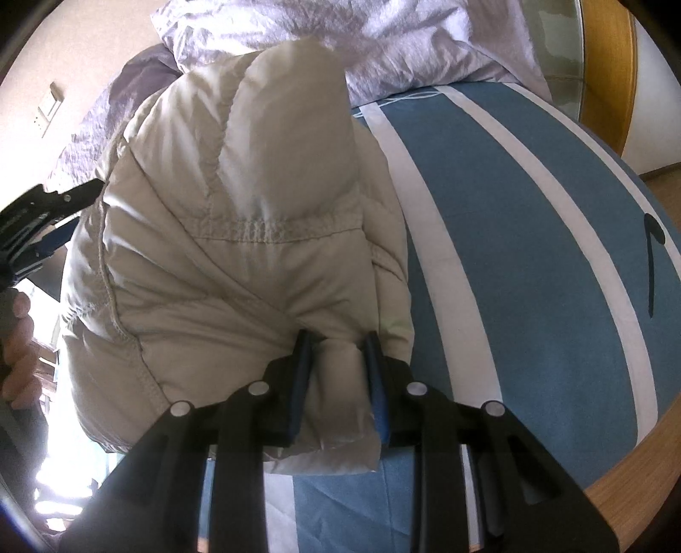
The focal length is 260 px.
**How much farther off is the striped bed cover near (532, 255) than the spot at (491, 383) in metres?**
0.026

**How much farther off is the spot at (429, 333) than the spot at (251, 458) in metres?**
0.115

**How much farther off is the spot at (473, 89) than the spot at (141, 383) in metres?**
0.186

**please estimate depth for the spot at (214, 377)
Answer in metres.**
0.108

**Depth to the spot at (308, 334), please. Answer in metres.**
0.115

